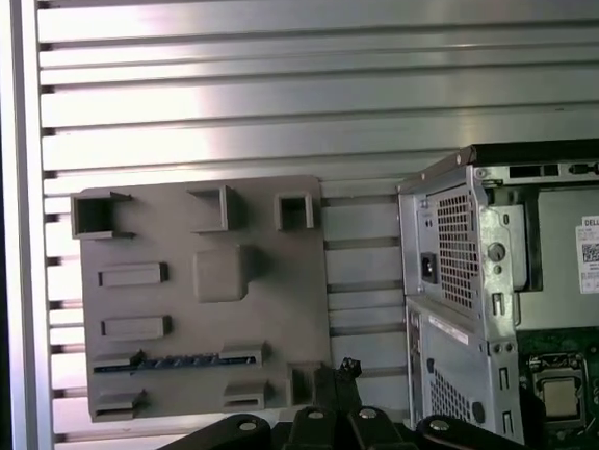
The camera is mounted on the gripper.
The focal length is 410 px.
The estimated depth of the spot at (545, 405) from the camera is 356 millimeters.
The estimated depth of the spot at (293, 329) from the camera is 370 millimeters.
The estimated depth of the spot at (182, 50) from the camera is 380 millimeters.
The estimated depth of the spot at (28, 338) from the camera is 375 millimeters.
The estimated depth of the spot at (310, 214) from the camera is 335 millimeters.
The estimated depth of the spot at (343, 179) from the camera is 380 millimeters.
